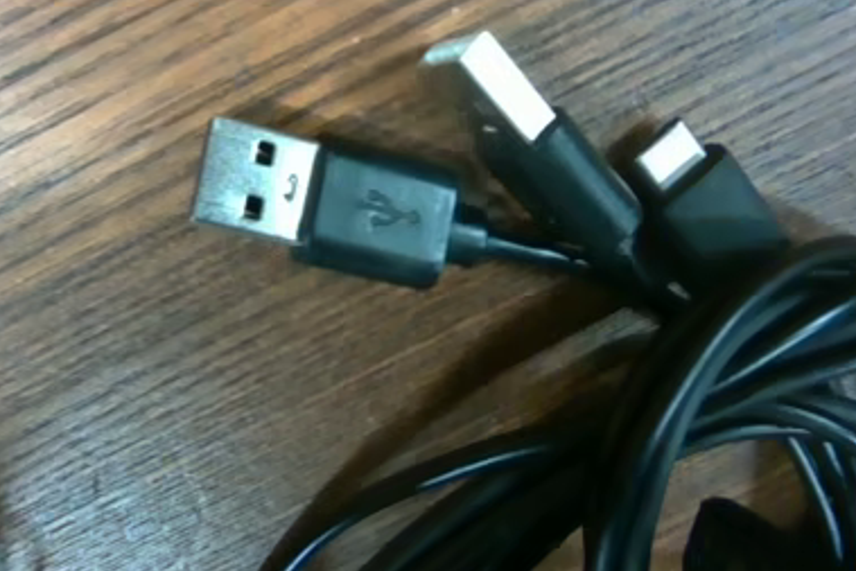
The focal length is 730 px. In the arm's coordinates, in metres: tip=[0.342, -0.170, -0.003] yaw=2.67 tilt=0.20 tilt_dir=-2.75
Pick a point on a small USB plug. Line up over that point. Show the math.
Small USB plug: pixel (360, 204)
Spot straight below the gripper: (328, 478)
Offset right in the image ≈ 0.002 m
Offset up in the image ≈ 0.043 m
Image right, in the arm's axes = (cos(yaw), sin(yaw)) = (cos(2.67), sin(2.67)) = (-0.891, 0.454)
Image up, in the arm's axes = (-sin(yaw), cos(yaw)) = (-0.454, -0.891)
Move = offset right · image right + offset up · image up = 0.002 · (-0.891, 0.454) + 0.043 · (-0.454, -0.891) = (-0.021, -0.037) m
Target = tip + move = (0.342, -0.170) + (-0.021, -0.037) = (0.321, -0.207) m
Distance to move = √((-0.021)² + (-0.037)²) = 0.043 m
Lined up to begin with (within 0.02 m)? 0.043 ≥ 0.02, so no
